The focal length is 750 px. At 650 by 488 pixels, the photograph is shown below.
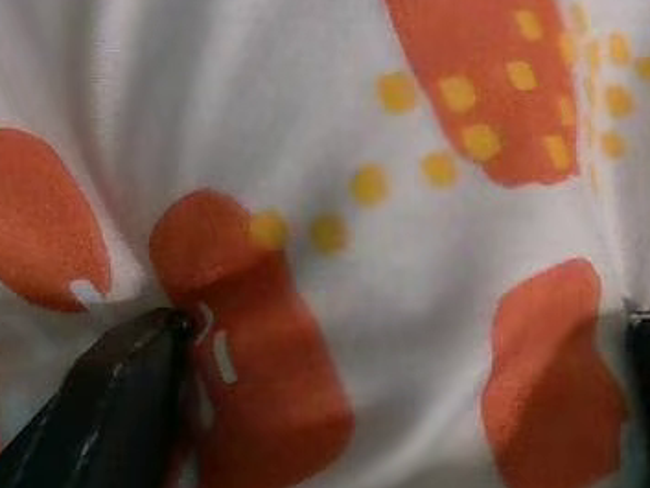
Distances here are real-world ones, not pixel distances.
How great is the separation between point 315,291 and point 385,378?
0.013 metres

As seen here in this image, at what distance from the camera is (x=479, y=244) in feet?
0.298

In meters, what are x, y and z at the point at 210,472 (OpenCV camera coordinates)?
(-0.014, 0.028, 0.092)

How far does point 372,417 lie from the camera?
8.8 centimetres

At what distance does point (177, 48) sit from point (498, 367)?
0.055 metres

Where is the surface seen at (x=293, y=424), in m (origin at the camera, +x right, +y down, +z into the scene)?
(-0.004, 0.022, 0.089)

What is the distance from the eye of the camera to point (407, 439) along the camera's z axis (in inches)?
3.41

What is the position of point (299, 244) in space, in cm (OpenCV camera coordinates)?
(-0.3, 0.0, 9.2)

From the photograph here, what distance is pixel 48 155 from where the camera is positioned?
0.327 ft

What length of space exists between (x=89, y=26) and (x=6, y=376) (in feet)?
0.149

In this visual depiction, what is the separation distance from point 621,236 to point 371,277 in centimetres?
3.8

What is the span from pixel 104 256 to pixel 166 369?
0.059 ft

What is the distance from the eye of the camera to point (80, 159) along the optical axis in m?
0.100

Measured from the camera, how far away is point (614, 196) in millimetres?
103

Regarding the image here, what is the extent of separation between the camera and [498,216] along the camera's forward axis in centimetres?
9.2

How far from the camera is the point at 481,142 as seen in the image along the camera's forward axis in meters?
0.093

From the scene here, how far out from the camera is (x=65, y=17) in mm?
98
